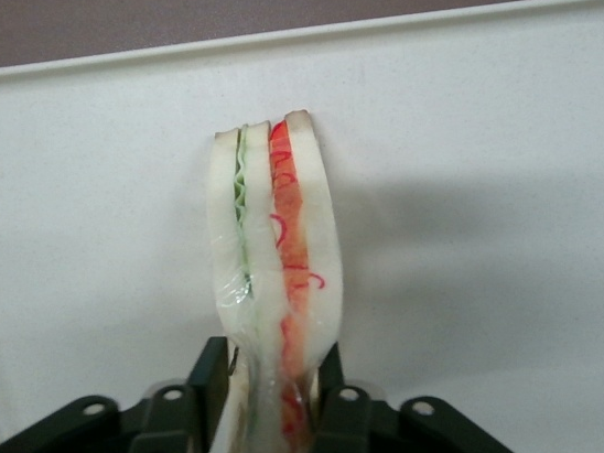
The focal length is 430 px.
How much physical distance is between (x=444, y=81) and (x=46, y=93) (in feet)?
0.621

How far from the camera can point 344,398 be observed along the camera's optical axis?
11.5 centimetres

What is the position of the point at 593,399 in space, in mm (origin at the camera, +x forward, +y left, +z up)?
(228, -157, -93)

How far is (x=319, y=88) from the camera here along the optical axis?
199 mm

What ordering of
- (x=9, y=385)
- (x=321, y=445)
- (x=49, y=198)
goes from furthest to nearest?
(x=9, y=385) > (x=49, y=198) > (x=321, y=445)

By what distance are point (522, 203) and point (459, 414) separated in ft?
0.441

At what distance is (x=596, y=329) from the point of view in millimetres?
219

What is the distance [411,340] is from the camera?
0.737 ft

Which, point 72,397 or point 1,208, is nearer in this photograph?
point 1,208

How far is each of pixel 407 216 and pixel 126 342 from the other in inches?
6.45

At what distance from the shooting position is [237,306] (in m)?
0.147

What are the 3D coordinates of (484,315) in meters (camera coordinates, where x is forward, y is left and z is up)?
(0.220, -0.095, -0.046)

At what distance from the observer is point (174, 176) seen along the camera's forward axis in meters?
0.212

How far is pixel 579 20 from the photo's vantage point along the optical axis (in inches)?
7.40

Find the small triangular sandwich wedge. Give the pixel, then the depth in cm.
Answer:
(276, 272), 14.8 cm

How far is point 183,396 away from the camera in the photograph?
0.117 meters

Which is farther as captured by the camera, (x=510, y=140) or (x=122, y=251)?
(x=122, y=251)

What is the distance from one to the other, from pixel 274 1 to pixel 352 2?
1.38 inches
